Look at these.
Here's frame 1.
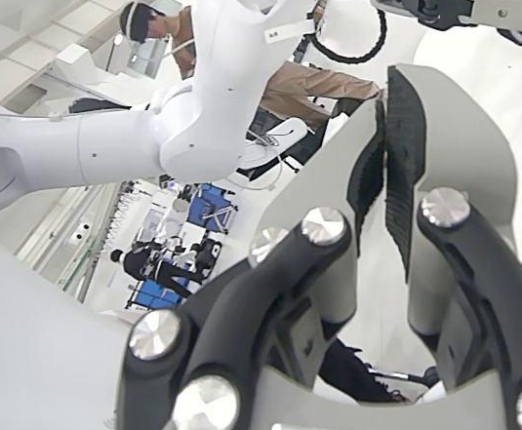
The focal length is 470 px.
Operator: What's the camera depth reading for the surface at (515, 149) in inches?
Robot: 12.8 inches
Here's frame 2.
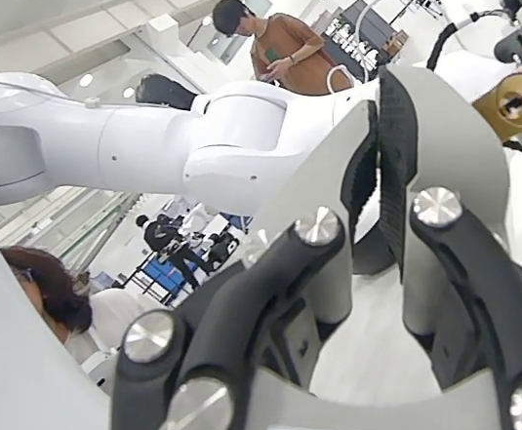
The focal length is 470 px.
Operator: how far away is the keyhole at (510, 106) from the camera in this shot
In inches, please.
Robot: 4.6 inches
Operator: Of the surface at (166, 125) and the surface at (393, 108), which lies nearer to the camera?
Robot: the surface at (393, 108)
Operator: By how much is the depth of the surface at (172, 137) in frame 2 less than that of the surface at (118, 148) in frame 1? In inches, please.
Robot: 4.1 inches
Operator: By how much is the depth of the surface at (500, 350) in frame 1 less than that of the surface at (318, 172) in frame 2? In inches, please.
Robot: 1.5 inches
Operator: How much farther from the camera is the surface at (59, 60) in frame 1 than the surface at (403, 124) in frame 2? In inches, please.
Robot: 194.5 inches
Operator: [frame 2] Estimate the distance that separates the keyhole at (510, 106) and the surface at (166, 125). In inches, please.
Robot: 16.3 inches
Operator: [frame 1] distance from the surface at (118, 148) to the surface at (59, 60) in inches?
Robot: 200.9 inches
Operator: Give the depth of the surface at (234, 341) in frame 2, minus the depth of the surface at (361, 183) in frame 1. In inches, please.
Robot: -1.1 inches
